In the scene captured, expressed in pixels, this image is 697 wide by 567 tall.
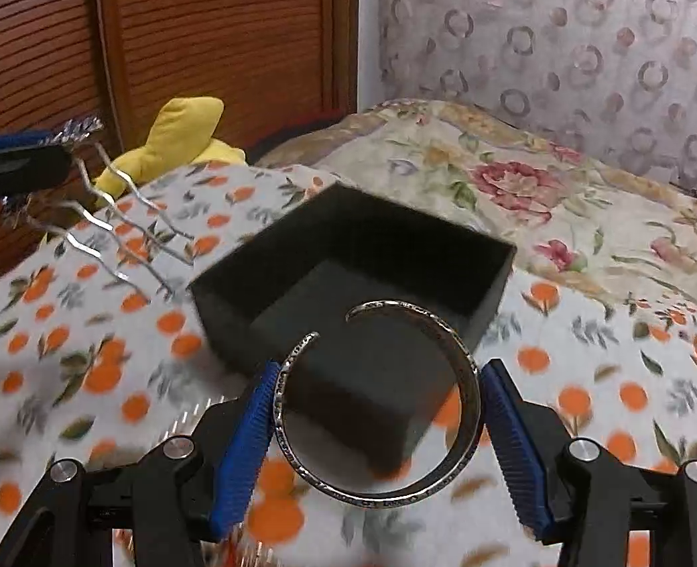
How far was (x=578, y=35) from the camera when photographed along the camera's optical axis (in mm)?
1393

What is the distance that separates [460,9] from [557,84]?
60.2cm

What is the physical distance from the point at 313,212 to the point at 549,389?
0.594ft

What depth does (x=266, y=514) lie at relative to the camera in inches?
6.57

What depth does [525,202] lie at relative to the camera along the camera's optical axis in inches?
35.93

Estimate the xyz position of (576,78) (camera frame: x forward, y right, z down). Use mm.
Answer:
(1521, 1036, -941)

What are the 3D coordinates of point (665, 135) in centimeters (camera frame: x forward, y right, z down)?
(138.7, 144.3, -67.1)

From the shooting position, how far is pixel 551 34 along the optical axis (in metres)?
1.467

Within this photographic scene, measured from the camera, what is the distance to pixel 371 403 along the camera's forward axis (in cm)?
14.9

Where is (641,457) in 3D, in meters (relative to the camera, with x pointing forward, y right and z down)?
(0.169, 0.157, 0.098)

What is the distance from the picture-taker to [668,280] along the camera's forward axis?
2.235 feet

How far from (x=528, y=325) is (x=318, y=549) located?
0.184 m

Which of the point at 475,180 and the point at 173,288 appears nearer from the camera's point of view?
the point at 173,288

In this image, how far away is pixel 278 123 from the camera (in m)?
1.129

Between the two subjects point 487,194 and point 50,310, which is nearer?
point 50,310

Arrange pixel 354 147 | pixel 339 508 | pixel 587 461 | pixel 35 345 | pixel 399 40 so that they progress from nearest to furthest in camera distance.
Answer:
1. pixel 587 461
2. pixel 339 508
3. pixel 35 345
4. pixel 354 147
5. pixel 399 40

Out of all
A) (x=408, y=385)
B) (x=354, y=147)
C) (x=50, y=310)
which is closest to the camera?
(x=408, y=385)

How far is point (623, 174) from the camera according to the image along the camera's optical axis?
1028mm

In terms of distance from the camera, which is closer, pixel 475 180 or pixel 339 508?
pixel 339 508

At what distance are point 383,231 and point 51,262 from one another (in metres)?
0.303

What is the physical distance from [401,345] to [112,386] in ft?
0.580

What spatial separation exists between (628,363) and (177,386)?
277mm

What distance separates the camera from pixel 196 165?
436 mm
